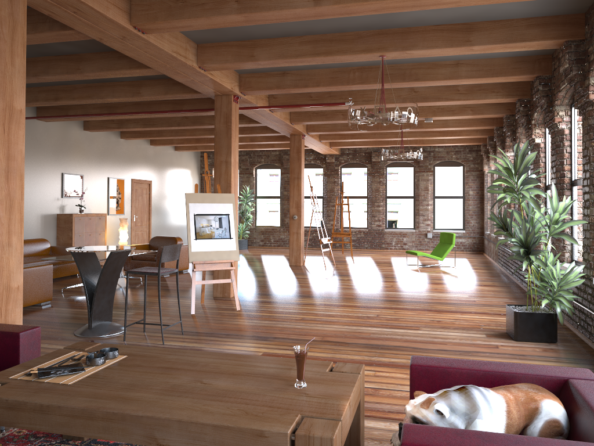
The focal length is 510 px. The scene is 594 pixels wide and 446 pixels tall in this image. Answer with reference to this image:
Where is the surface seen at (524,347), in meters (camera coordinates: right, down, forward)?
(2.26, 1.47, 5.10)

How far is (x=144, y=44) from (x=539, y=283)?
4867 millimetres

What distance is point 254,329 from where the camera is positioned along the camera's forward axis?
579cm

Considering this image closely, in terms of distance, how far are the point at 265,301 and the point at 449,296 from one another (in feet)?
9.47

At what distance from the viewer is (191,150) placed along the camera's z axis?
52.6ft

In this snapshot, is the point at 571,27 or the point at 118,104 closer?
the point at 571,27

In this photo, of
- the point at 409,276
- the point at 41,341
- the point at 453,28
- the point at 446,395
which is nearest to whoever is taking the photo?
the point at 446,395

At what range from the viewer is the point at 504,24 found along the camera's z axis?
18.0 feet

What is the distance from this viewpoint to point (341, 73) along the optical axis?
7396 mm

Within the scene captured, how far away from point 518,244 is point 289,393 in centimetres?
380

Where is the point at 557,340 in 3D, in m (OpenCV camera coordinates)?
(2.74, 1.48, 5.39)

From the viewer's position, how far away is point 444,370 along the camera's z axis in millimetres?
2526

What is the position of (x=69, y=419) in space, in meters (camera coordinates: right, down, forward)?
(-0.94, 0.91, 2.13)

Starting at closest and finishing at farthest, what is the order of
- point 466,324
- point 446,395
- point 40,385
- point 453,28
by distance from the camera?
point 446,395, point 40,385, point 453,28, point 466,324

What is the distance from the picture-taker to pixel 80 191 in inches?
462

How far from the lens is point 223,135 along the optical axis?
7.84 metres

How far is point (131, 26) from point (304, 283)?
18.5ft

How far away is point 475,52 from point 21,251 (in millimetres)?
4929

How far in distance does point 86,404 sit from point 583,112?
17.9 ft

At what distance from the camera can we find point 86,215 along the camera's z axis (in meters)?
11.3

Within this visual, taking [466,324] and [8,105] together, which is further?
[466,324]

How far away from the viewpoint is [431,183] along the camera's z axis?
52.7ft

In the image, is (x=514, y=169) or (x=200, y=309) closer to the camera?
(x=514, y=169)
